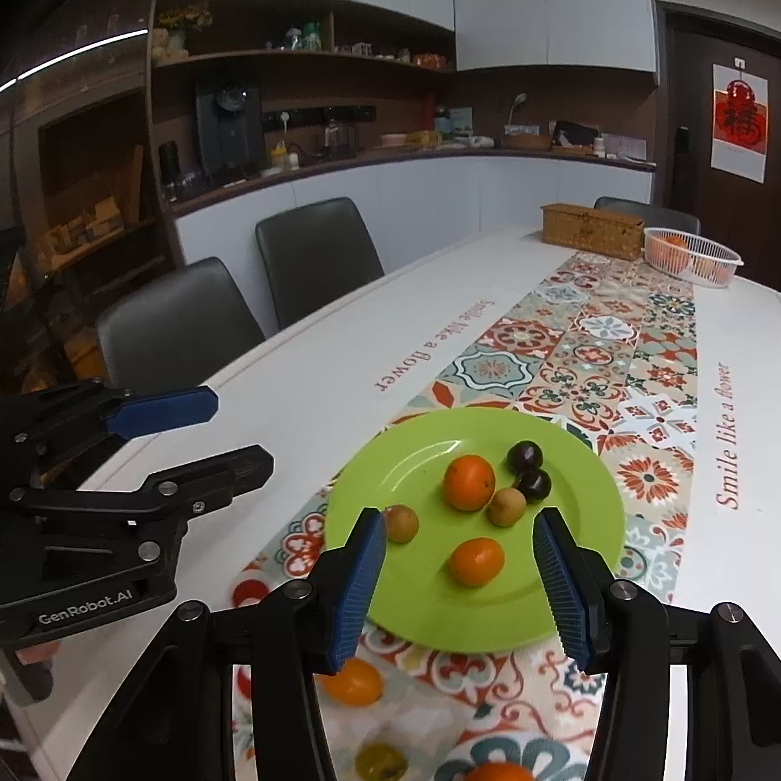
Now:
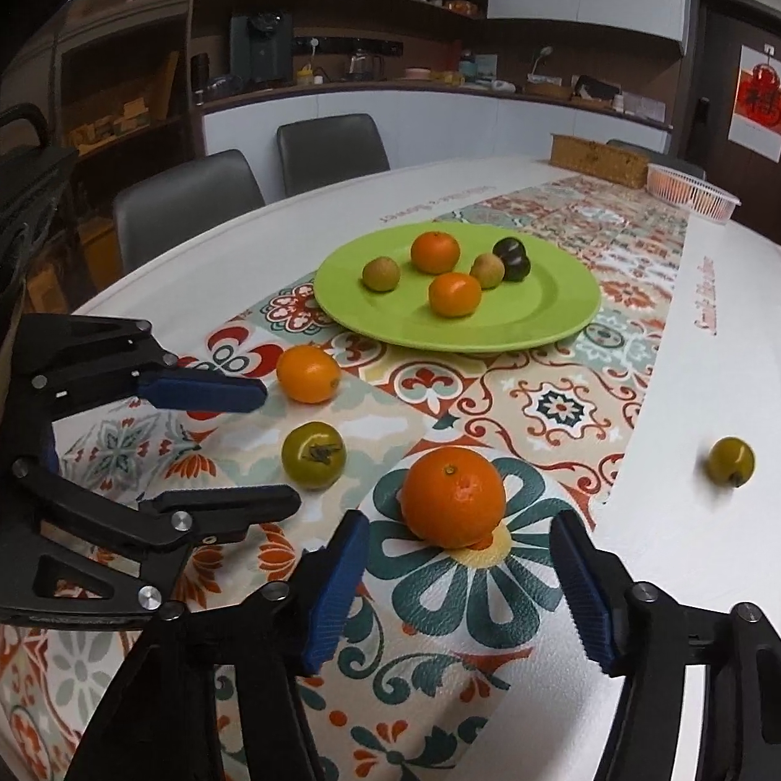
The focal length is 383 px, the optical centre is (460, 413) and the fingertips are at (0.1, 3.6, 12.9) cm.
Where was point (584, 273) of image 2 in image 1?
[604, 475]
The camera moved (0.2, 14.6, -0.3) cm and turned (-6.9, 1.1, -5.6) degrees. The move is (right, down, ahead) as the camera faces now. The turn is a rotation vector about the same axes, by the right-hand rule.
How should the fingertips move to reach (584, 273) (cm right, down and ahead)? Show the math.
Match in image 1: (604, 475)
Lens distortion: too large to triangulate
Depth by eye ≈ 28.7 cm
Right of the camera ≈ 10.2 cm
Down from the camera ≈ -11.5 cm
From the fingertips = (right, down, depth) - fingertips = (10.2, -11.5, 28.7) - (0.1, 3.6, 12.9) = (10.1, -15.1, 15.8) cm
Between the fingers? no
